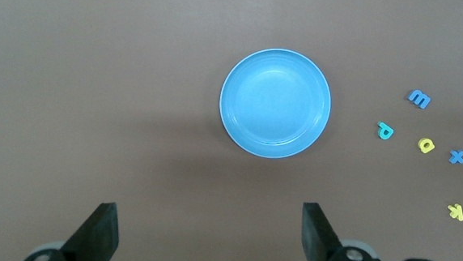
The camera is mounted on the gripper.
> Do I correct left or right to get aligned with the blue plate near column 275, row 96?
right
> Along the gripper's forward direction, how far do the fingertips have left to the blue plate near column 275, row 96 (centimeters)? Number only.
41.4
> vertical gripper-frame offset to the blue plate near column 275, row 96 (centimeters)? Number only. Positive means down.
-1.7
